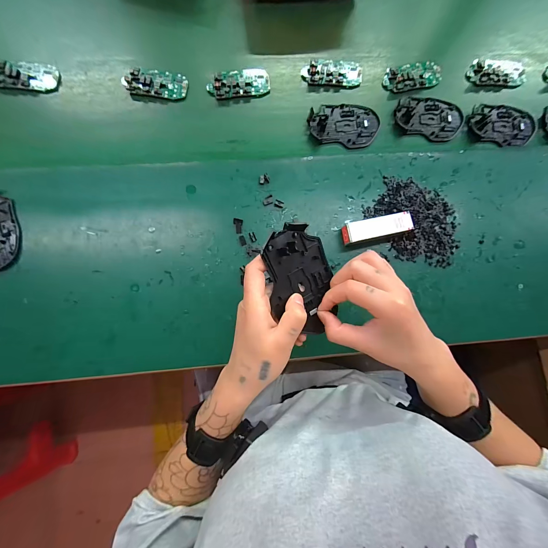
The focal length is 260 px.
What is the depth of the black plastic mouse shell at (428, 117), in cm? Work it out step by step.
Opposite edges: (394, 108), (460, 128)
True size ~ 11.3 cm
Size in pixels = sqrt((460 - 394)**2 + (128 - 108)**2) = 69 px
Distance = focal length * true size / size in pixels = 260 * 11.3 / 69 = 42.6 cm
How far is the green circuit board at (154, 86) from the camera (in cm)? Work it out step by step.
Opposite edges: (120, 79), (188, 89)
True size ~ 10.7 cm
Size in pixels = sqrt((188 - 120)**2 + (89 - 79)**2) = 69 px
Distance = focal length * true size / size in pixels = 260 * 10.7 / 69 = 40.3 cm
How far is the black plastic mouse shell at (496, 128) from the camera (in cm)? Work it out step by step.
Opposite edges: (467, 116), (534, 133)
True size ~ 11.5 cm
Size in pixels = sqrt((534 - 467)**2 + (133 - 116)**2) = 69 px
Distance = focal length * true size / size in pixels = 260 * 11.5 / 69 = 43.3 cm
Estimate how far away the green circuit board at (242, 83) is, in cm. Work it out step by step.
Opposite edges: (206, 87), (270, 81)
True size ~ 10.2 cm
Size in pixels = sqrt((270 - 206)**2 + (87 - 81)**2) = 64 px
Distance = focal length * true size / size in pixels = 260 * 10.2 / 64 = 41.4 cm
